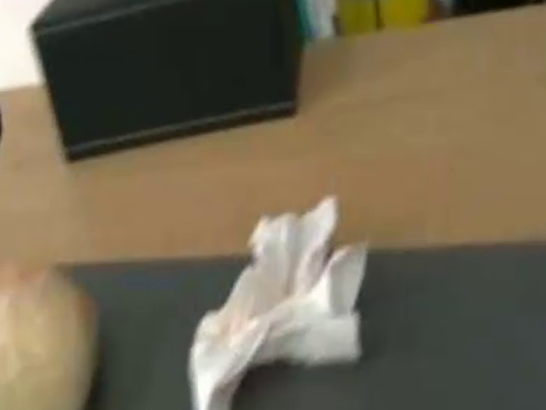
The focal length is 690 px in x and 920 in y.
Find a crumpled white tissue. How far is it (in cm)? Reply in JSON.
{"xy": [282, 312], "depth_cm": 33.9}
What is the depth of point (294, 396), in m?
0.326
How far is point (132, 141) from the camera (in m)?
0.562
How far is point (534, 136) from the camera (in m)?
0.434
